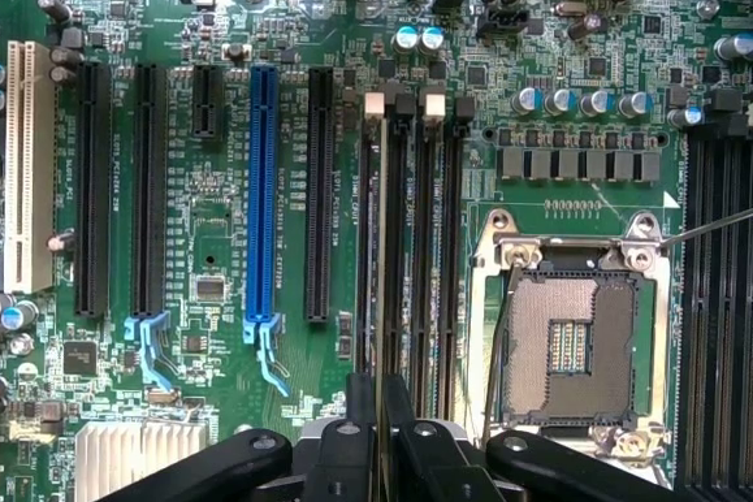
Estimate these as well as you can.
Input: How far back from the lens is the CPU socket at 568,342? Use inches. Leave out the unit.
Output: 7.6
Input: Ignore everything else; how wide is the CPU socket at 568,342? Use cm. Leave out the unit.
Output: 4.9
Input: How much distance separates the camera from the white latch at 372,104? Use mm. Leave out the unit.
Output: 171
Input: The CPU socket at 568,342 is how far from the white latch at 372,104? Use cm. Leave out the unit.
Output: 11.6
